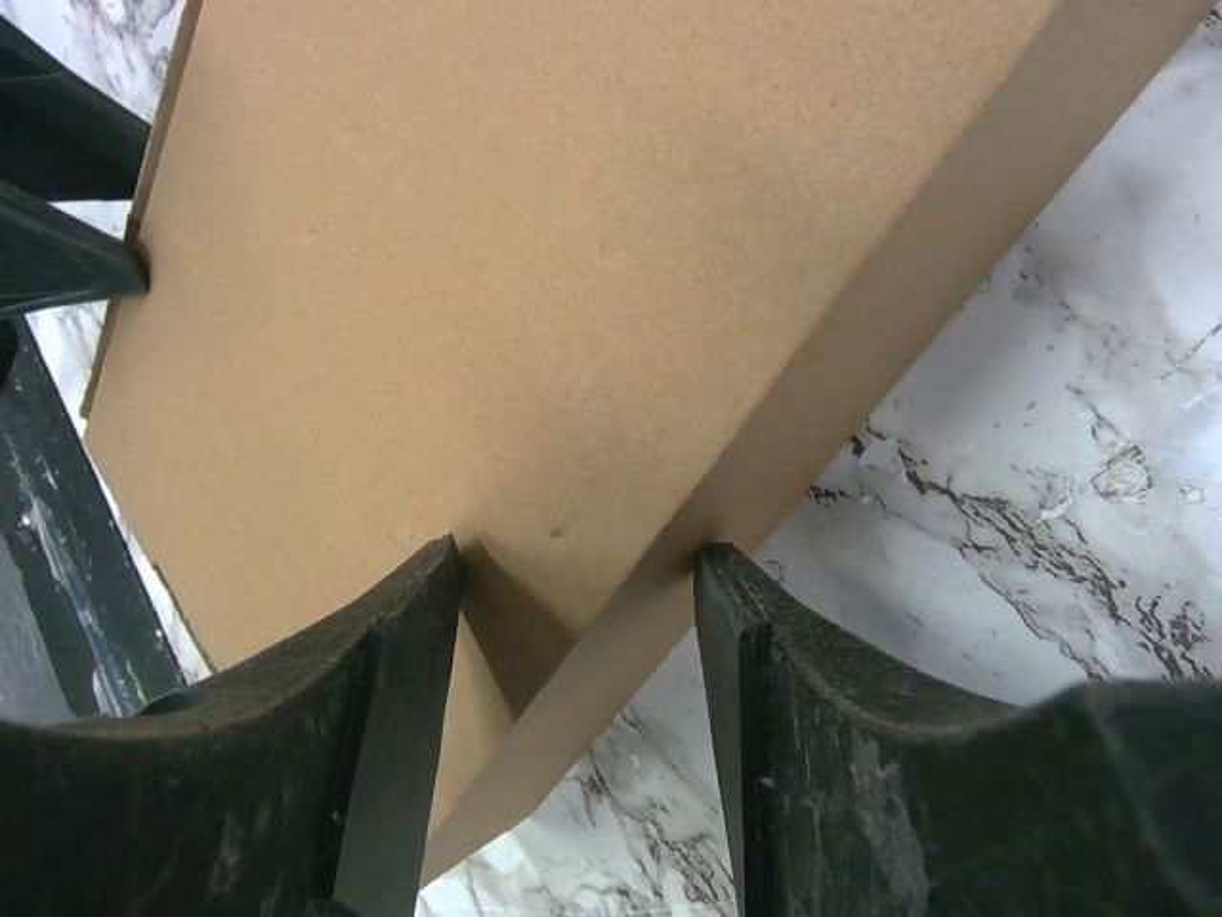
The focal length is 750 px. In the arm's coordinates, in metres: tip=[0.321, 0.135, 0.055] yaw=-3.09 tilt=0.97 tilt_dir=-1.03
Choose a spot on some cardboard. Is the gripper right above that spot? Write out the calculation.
Cardboard: at (548, 281)
Going straight down, the gripper lands at: (580, 554)
Gap right in the image ≈ 0.005 m, after correcting for the viewing angle (in raw pixels, the point is left of the landing spot)
Gap up in the image ≈ 0.051 m
Image right, in the arm's axes = (cos(yaw), sin(yaw)) = (cos(-3.09), sin(-3.09)) = (-0.999, -0.052)
Image up, in the arm's axes = (-sin(yaw), cos(yaw)) = (0.052, -0.999)
Move = gap right · image right + gap up · image up = 0.005 · (-0.999, -0.052) + 0.051 · (0.052, -0.999) = (-0.002, -0.051) m
Goal = tip + move = (0.321, 0.135) + (-0.002, -0.051) = (0.319, 0.084) m
Length of the move = √((-0.002)² + (-0.051)²) = 0.051 m
Lined up (within 0.02 m)? 0.051 ≥ 0.02, so no
